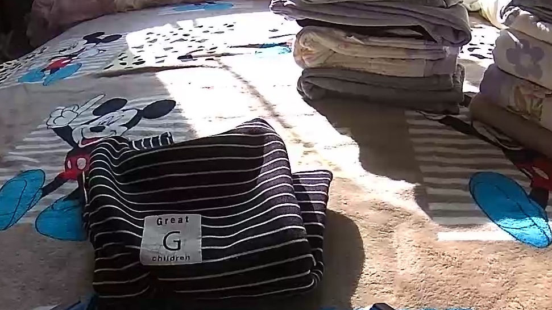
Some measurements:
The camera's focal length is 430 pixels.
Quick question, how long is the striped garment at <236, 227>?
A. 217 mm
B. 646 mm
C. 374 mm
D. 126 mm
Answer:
A. 217 mm
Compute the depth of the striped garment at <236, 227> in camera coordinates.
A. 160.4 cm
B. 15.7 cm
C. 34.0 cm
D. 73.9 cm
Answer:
C. 34.0 cm
